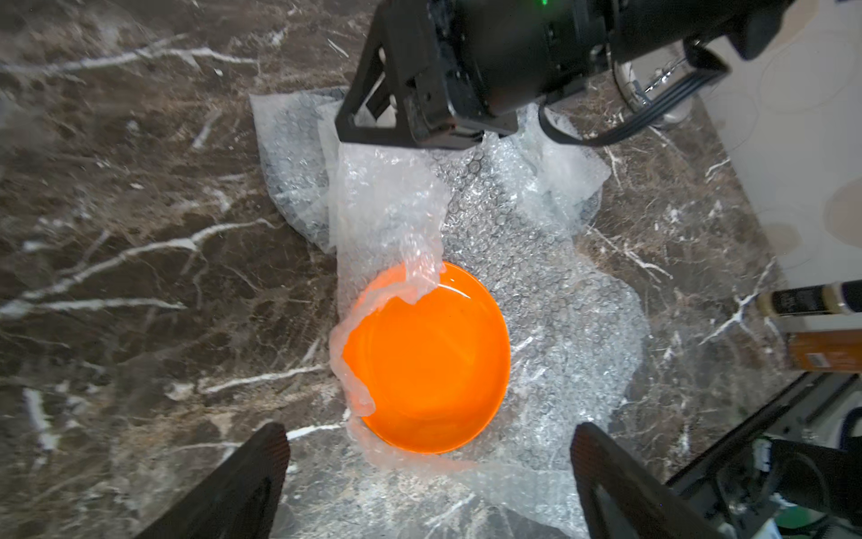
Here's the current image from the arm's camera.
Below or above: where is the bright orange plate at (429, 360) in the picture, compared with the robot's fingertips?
above

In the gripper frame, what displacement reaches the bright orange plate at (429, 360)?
right 0.3cm / down 10.2cm / forward 14.4cm

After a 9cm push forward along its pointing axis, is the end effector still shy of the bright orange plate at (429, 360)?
yes

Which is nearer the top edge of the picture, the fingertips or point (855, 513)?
the fingertips

